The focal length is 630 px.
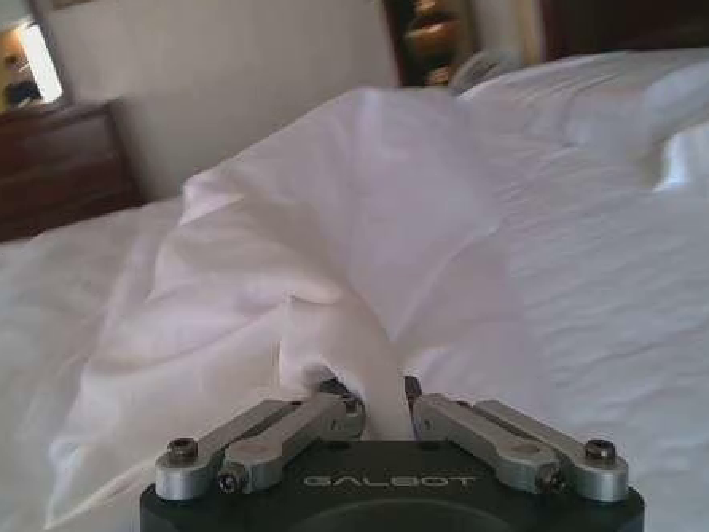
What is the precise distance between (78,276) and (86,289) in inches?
3.83

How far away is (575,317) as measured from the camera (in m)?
0.681

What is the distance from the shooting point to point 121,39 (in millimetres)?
3293

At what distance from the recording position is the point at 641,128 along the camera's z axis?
3.779ft

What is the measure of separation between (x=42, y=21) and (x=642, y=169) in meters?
3.161

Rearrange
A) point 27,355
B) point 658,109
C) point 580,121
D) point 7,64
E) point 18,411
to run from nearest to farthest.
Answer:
point 18,411
point 27,355
point 658,109
point 580,121
point 7,64

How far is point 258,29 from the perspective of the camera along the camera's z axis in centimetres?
345.5

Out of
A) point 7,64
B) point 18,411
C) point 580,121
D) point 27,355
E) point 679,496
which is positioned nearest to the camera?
point 679,496

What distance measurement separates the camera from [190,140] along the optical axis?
3.535m

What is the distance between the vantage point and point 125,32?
328.7 cm

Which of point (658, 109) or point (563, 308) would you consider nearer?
point (563, 308)

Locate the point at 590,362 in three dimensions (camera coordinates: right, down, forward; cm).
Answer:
(22.4, 9.1, 60.0)

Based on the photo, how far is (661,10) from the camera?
5.001ft

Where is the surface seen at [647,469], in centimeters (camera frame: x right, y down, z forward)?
(21.4, 14.8, 46.2)

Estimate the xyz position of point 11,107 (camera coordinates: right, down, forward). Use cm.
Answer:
(-182.4, -84.6, 322.7)

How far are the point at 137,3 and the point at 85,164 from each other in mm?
973

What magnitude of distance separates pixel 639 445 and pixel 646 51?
4.698ft

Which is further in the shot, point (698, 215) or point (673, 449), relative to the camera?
point (698, 215)

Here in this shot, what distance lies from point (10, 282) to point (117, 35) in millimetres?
2521

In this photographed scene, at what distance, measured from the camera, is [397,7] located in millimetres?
3446

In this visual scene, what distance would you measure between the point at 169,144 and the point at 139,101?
0.284 metres

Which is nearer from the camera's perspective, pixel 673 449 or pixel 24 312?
pixel 673 449

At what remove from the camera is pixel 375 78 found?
3.668 m
